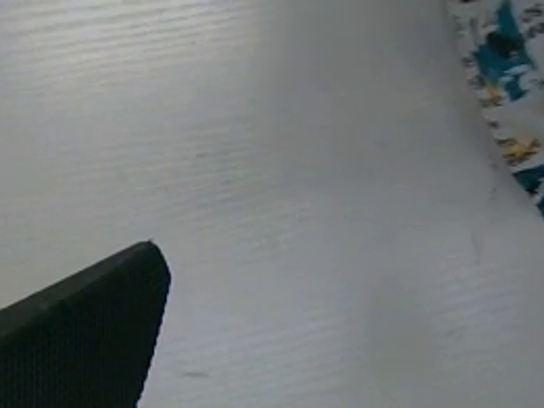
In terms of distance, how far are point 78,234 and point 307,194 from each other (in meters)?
0.092

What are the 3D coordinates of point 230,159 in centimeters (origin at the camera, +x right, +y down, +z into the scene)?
(-1.5, -1.8, 33.0)

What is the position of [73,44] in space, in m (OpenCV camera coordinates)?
(-0.072, -0.060, 0.321)

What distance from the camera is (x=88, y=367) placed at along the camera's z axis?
12.3cm

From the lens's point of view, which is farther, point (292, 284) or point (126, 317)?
point (292, 284)

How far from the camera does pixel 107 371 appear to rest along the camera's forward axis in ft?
0.426

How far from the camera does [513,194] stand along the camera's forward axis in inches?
12.74

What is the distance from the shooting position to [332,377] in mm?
356

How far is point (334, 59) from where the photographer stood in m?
0.314

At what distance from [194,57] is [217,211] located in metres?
0.062

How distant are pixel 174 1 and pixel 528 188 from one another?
0.151 m

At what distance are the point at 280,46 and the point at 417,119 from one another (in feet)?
0.197

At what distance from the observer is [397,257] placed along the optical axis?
0.336 m

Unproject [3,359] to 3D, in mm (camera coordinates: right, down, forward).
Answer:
(-30, 18, 102)

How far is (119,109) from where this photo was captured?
1.074 feet

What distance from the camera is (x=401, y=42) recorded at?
1.015ft

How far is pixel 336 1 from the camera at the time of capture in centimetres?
30.7

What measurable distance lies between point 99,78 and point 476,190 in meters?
0.152

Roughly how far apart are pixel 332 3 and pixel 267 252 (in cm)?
10.4

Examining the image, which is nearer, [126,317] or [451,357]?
[126,317]
